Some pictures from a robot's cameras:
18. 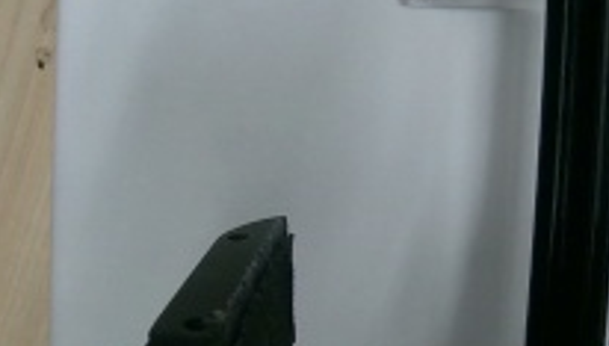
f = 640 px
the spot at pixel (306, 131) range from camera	147 millimetres
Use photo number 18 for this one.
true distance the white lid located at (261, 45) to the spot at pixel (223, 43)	9 millimetres
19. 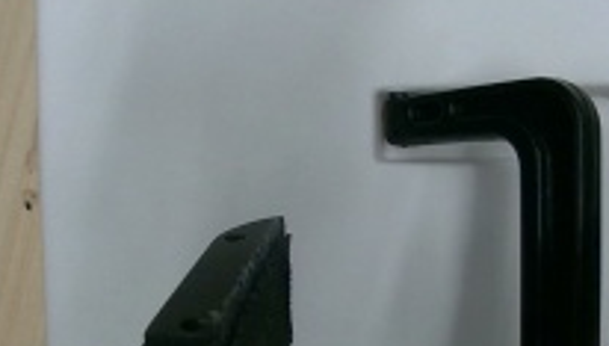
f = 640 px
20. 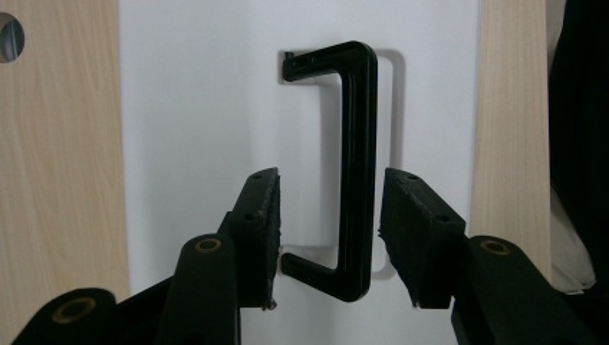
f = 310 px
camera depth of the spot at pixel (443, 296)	80 millimetres
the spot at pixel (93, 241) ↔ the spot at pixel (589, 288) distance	588 millimetres
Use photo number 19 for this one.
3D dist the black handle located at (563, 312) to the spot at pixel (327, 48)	76 millimetres
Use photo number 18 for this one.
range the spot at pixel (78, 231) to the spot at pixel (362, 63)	78 millimetres
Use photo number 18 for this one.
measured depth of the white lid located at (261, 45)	150 millimetres
